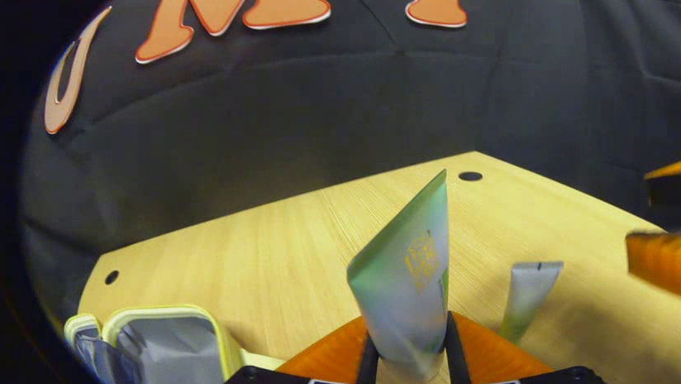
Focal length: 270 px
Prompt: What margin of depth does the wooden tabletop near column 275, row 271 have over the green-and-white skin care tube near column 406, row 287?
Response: Depth-wise, the wooden tabletop near column 275, row 271 exceeds the green-and-white skin care tube near column 406, row 287 by 29.7cm.

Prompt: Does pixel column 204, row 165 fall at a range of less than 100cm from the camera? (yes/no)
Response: yes

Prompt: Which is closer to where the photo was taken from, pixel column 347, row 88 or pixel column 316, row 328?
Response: Of pixel column 347, row 88 and pixel column 316, row 328, the lower depth value goes to pixel column 316, row 328.

